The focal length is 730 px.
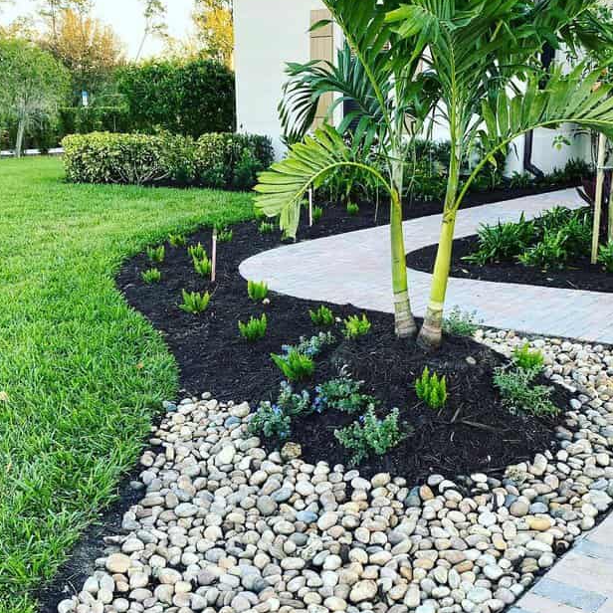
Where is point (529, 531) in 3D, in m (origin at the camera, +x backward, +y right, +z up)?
(-2.79, 0.85, -0.86)

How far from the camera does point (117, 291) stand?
606 centimetres

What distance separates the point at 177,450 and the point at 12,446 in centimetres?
76

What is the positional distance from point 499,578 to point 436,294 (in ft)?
4.65

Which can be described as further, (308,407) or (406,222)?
(406,222)

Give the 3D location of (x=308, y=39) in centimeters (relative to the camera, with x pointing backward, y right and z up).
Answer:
(-1249, 4, 463)

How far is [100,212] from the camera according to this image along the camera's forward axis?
995 centimetres

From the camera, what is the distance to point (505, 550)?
8.79ft

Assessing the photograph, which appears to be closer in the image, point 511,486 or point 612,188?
point 511,486

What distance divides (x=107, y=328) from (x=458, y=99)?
2872 mm

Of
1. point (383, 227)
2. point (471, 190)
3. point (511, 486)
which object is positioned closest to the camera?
point (511, 486)

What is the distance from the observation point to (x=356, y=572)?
2576 mm

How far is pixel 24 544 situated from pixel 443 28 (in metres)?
2.52

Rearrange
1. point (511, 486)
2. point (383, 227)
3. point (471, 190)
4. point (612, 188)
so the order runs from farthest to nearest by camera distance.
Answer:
point (471, 190) > point (383, 227) > point (612, 188) > point (511, 486)

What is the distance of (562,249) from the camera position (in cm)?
658

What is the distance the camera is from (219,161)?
12.9m

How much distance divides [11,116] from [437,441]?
22.1 metres

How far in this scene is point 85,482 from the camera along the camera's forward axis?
10.1ft

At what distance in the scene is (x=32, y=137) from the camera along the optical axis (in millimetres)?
24344

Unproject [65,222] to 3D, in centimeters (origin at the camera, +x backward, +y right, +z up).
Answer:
(-926, -310, 108)

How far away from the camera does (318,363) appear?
3999 mm

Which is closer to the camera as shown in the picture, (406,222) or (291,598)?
(291,598)

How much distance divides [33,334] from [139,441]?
1.80 metres
